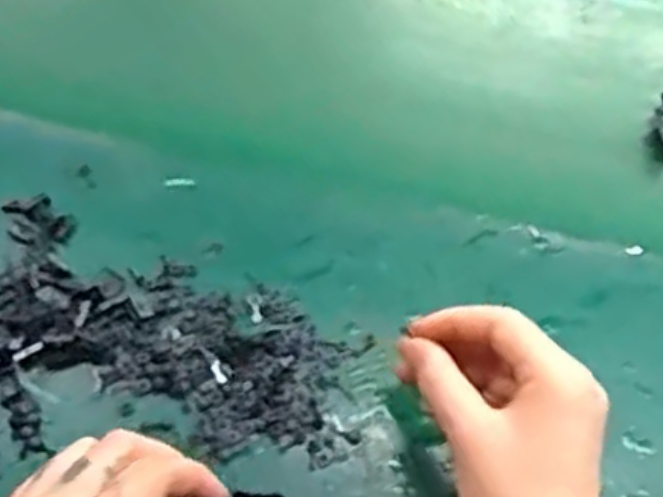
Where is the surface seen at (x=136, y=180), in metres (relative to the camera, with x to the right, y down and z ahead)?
(-0.101, -0.035, 0.544)

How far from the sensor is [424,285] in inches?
20.28

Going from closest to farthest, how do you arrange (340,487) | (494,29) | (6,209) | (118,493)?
1. (118,493)
2. (340,487)
3. (6,209)
4. (494,29)

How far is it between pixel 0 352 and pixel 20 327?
15 millimetres

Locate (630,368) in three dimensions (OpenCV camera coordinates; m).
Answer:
(0.153, 0.061, 0.498)

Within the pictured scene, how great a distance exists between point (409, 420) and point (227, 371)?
90mm

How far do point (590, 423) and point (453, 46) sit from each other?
0.936 feet

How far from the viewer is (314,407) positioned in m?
0.483

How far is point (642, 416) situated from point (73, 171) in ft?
1.043

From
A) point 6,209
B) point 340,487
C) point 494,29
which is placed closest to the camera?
point 340,487

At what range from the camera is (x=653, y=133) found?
22.71 inches

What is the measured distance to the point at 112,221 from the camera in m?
0.530

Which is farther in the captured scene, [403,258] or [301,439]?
[403,258]

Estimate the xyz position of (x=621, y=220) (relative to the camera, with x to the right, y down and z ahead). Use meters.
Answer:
(0.161, -0.016, 0.544)

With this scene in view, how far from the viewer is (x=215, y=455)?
47.3 centimetres

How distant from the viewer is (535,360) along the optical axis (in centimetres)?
41.0

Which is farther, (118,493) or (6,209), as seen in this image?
(6,209)

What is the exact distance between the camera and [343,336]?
1.646 ft

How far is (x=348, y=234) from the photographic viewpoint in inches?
20.93

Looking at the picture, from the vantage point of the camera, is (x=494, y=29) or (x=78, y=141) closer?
(x=78, y=141)

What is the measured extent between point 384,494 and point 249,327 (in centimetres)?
10.6

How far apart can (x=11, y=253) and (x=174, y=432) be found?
0.125m

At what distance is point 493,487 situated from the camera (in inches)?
15.43
